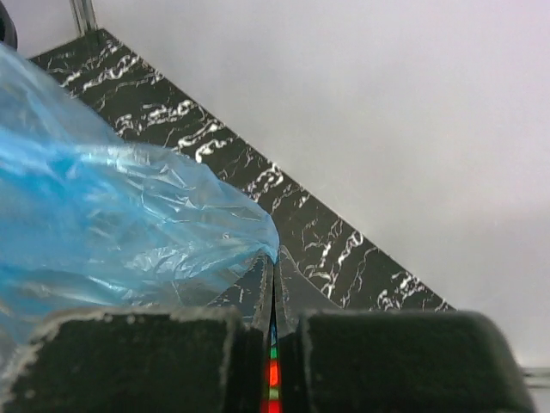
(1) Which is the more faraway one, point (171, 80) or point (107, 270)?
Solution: The farther one is point (171, 80).
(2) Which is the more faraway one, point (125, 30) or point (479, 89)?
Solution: The farther one is point (125, 30).
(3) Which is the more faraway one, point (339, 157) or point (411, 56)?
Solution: The farther one is point (339, 157).
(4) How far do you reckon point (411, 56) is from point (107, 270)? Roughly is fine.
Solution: Just about 42 centimeters.
